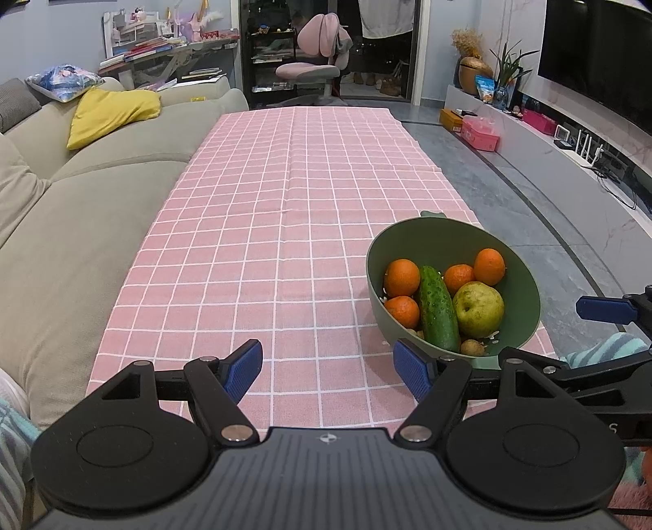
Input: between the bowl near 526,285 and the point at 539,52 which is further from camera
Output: the point at 539,52
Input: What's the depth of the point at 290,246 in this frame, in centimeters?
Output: 42.5 centimeters
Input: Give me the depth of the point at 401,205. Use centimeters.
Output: 51.0 centimeters
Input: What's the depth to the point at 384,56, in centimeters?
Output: 290.8 centimeters
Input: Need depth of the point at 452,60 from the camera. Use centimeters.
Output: 219.1 centimeters
